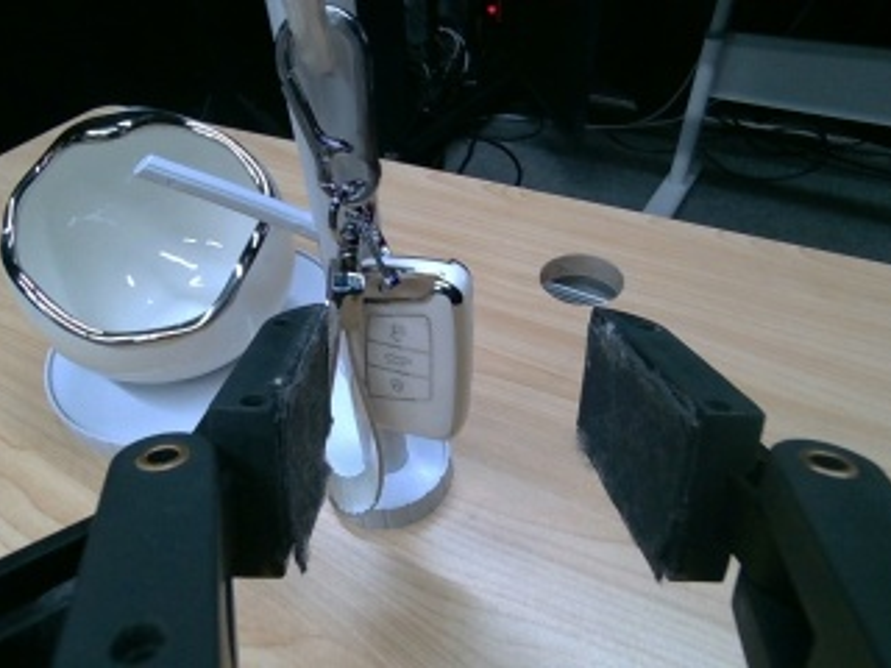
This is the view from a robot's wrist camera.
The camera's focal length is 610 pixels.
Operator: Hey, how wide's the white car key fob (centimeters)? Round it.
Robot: 4 cm.
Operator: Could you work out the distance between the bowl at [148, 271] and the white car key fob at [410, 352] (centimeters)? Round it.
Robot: 22 cm.
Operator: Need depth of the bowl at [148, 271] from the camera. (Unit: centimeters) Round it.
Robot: 34 cm.
